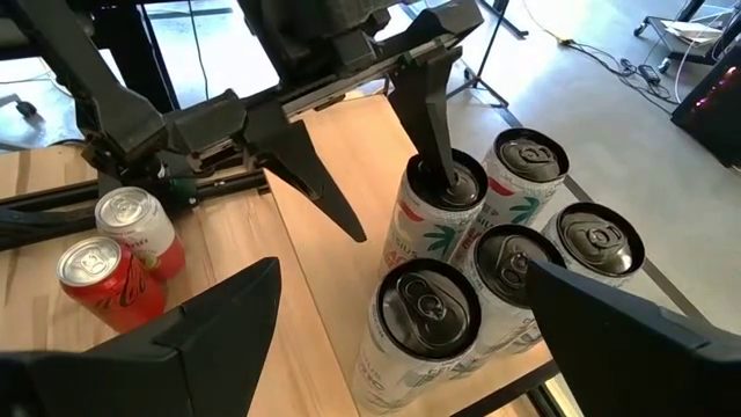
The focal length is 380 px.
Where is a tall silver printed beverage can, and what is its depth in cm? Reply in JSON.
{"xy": [425, 308], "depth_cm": 18.6}
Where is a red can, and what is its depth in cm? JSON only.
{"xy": [107, 282], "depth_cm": 36.1}
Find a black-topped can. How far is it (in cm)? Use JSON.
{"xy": [595, 238], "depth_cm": 22.7}
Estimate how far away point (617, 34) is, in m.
3.030
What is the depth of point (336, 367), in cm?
44.9
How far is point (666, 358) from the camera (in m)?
0.063
